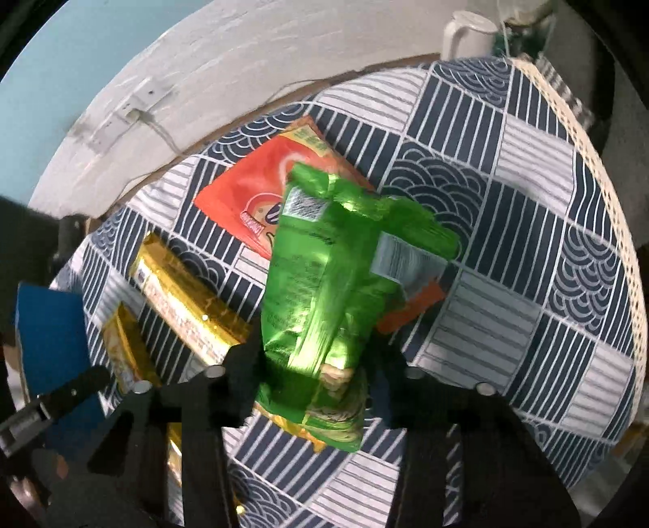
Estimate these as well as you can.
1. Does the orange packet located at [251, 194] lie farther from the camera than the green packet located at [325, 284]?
yes
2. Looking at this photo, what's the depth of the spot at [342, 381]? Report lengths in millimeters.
87 mm
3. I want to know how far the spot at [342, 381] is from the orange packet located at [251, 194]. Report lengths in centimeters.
11.8 cm
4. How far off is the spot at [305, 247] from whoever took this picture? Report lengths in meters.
0.085 m
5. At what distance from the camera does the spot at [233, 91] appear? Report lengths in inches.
22.0 in
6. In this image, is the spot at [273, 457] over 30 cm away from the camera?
no
